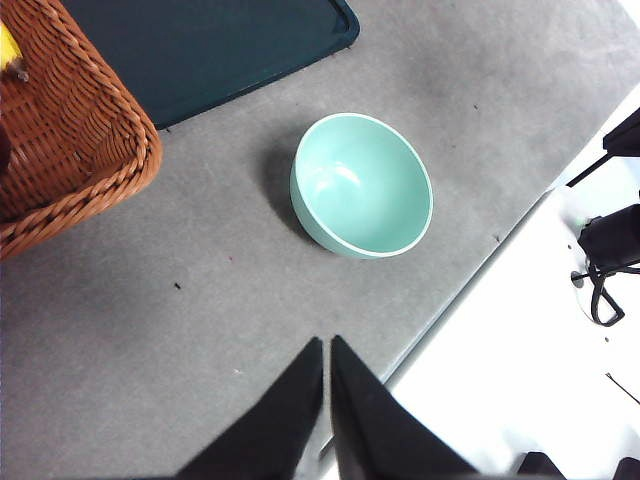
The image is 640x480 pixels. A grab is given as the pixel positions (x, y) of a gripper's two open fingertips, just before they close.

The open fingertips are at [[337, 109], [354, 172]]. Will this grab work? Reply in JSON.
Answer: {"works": true}

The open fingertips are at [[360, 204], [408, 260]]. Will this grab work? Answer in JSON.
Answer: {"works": true}

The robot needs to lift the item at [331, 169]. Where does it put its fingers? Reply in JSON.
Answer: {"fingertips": [[264, 136], [329, 181]]}

